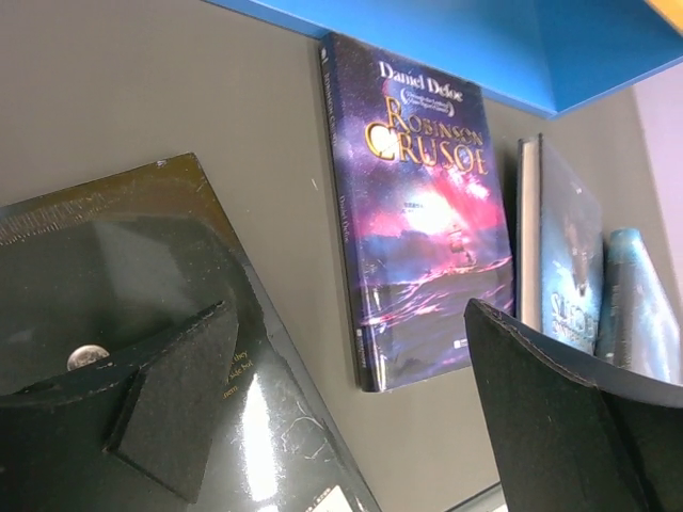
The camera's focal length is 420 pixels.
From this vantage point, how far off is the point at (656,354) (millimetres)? Estimated at 381 mm.
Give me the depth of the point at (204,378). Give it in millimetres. 116 mm or so.
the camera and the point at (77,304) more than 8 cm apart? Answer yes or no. yes
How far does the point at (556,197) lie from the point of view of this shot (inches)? I'd estimate 13.7 in.
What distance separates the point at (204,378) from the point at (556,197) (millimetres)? Around 327 mm.
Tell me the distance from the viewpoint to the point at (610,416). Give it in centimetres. 6.6 cm, roughly.
